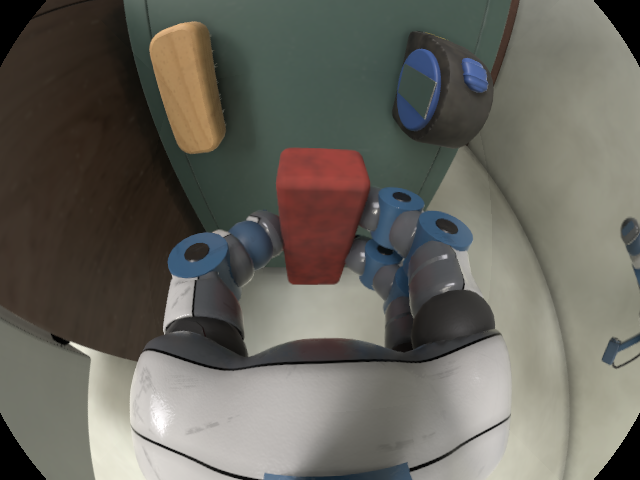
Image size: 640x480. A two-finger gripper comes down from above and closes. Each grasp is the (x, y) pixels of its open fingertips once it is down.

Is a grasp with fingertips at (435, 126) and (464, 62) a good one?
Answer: No

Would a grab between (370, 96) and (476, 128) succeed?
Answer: Yes

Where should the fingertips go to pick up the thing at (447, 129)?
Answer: [[424, 146], [452, 25]]

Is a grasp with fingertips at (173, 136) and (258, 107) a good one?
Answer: Yes

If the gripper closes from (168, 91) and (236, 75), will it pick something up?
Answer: Yes

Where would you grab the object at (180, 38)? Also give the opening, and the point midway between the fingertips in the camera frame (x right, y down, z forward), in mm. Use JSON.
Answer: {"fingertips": [[167, 122], [249, 55]], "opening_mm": 87, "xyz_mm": [-84, -106, 114]}

